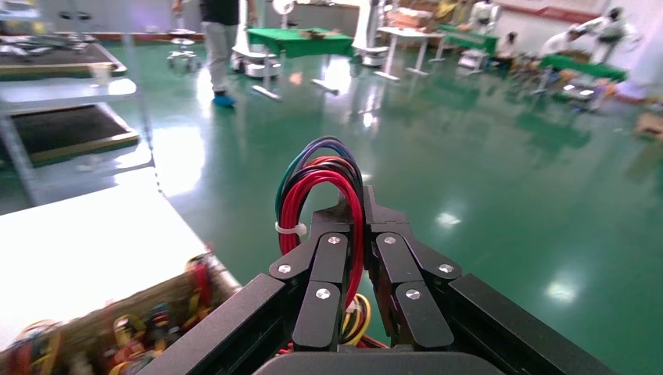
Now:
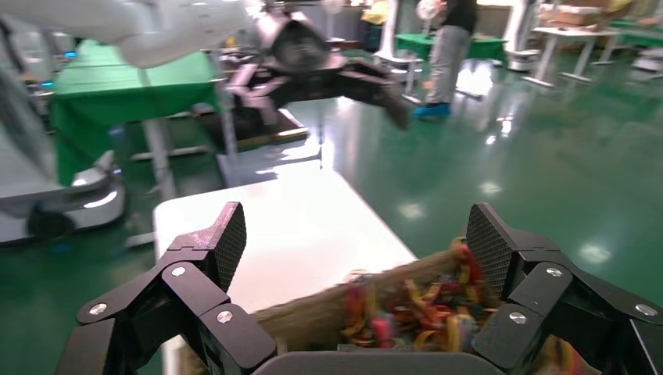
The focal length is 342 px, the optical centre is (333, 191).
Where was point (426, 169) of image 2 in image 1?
[284, 165]
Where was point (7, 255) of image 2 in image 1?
out of view
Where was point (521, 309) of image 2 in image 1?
on the gripper
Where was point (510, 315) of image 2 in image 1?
on the gripper
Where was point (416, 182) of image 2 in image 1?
[273, 179]
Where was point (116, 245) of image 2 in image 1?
out of view
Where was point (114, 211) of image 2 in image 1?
out of view
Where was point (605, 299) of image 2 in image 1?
on the gripper
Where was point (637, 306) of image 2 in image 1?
on the gripper
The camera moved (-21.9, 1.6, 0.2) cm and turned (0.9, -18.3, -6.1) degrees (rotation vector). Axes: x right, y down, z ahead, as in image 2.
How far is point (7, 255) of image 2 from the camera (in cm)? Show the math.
Same point in image 1: out of view, so can't triangulate
Estimated depth ≈ 160.1 cm
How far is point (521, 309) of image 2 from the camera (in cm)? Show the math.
Same point in image 1: it moves with the camera, so can't triangulate
Estimated depth ≈ 8.0 cm
